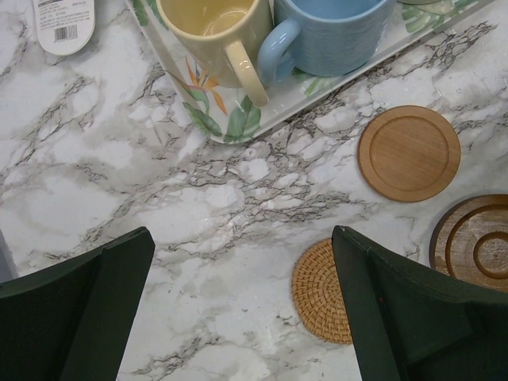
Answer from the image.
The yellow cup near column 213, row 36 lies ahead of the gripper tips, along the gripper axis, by 5.7 inches.
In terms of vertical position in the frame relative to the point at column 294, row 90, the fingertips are further down.
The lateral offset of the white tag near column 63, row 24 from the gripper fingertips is 7.7 inches left.
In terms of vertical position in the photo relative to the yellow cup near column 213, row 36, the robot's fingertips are further down.
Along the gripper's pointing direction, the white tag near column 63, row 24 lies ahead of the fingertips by 10.6 inches.
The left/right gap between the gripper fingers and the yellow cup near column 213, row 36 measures 0.9 inches left.
